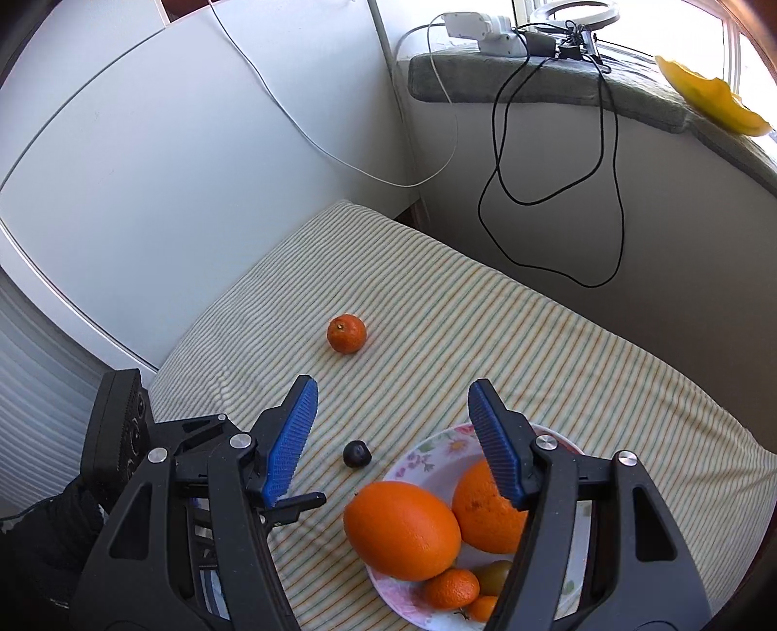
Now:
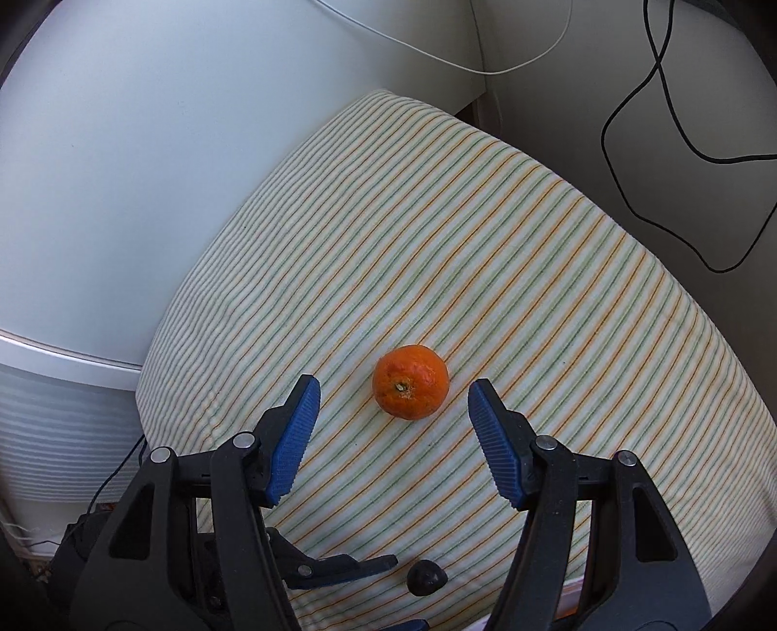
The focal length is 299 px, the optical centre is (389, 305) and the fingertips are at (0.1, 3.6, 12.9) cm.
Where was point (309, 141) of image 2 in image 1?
[299, 229]
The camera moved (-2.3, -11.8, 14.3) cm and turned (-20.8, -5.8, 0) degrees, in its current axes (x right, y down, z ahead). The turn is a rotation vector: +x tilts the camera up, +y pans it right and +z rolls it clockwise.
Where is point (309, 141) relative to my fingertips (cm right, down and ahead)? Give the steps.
Match in image 1: (299, 229)
Lens distortion: too large to triangulate
Depth ≈ 24.3 cm
Right of the camera ≈ -7.6 cm
Down from the camera ≈ -15.4 cm
Offset = (right, down, depth) - fingertips = (-7.6, -15.4, 24.3) - (0.1, 3.6, 12.9) = (-7.7, -19.0, 11.4) cm
Between the fingers? no
